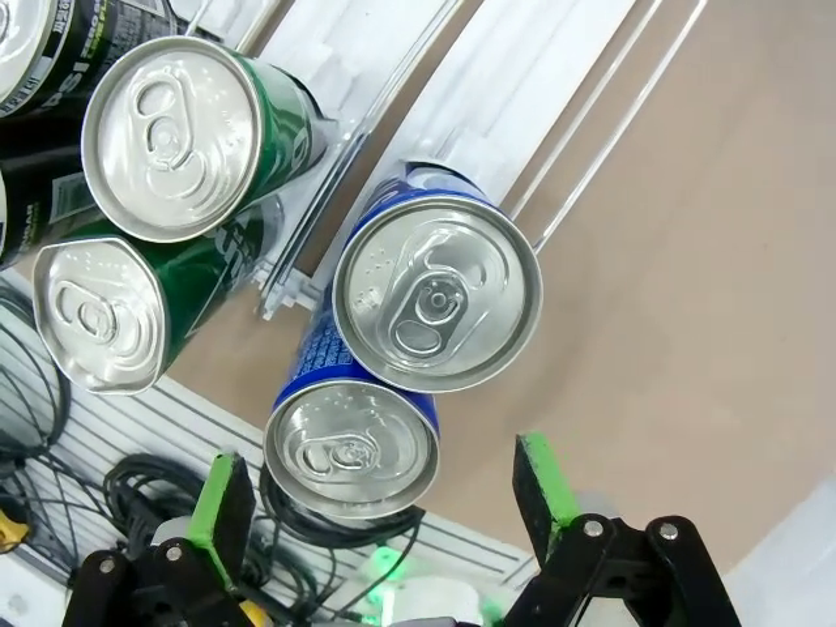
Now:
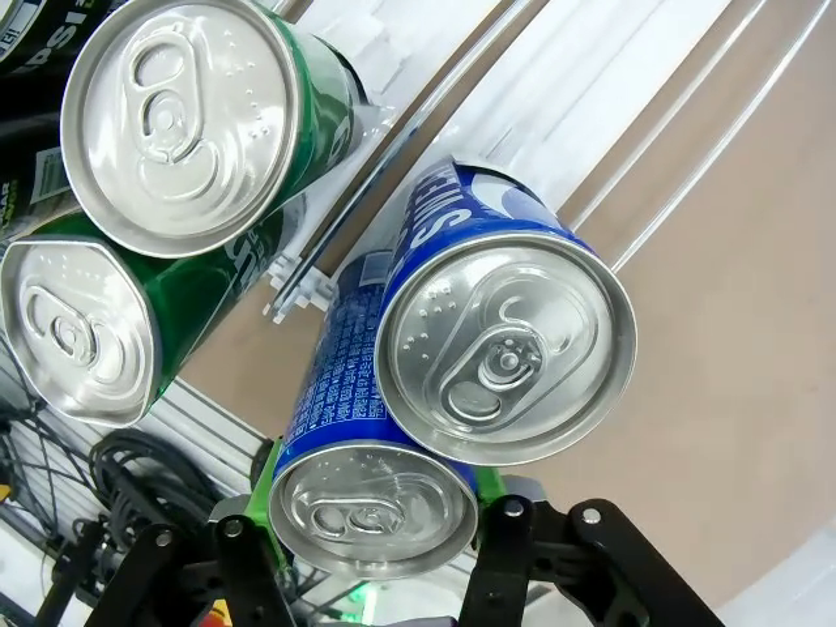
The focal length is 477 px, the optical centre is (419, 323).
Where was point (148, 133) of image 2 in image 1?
[151, 149]
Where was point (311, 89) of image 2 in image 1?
[270, 107]
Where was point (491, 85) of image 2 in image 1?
[434, 91]
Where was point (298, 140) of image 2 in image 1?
[262, 146]
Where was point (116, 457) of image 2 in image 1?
[130, 483]
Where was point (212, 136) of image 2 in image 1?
[200, 147]
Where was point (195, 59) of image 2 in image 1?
[182, 92]
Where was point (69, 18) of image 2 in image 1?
[76, 67]
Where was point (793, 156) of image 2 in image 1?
[727, 118]
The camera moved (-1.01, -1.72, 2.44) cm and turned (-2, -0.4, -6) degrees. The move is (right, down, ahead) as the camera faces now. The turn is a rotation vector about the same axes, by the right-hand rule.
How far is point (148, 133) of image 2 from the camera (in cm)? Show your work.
Same point in image 1: (151, 149)
Lens distortion: too large to triangulate
Estimated depth ≈ 7.0 cm
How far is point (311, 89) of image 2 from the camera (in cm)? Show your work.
Same point in image 1: (270, 107)
Lens distortion: too large to triangulate
Estimated depth ≈ 7.7 cm
